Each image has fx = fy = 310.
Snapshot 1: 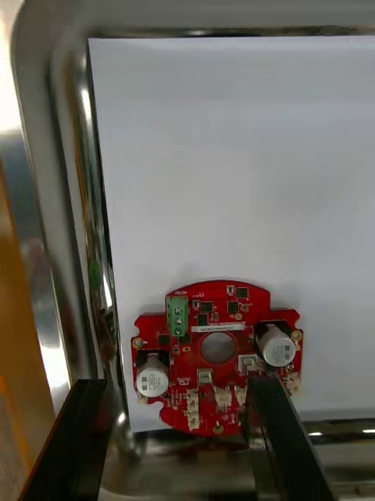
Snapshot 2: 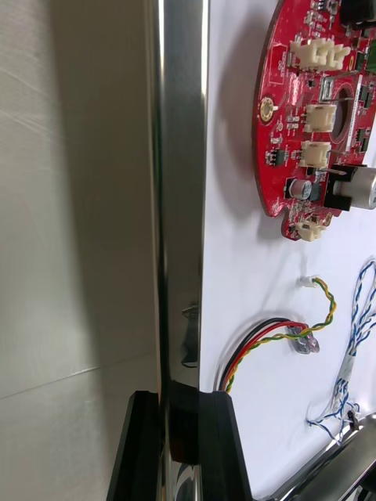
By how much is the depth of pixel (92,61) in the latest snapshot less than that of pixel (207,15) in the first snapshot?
2.5 cm
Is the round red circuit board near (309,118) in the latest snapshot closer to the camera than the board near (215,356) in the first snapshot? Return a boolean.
true
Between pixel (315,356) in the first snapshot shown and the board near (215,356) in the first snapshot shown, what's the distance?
about 6.0 cm
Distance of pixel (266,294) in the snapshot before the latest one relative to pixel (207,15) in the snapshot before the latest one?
about 12.5 cm
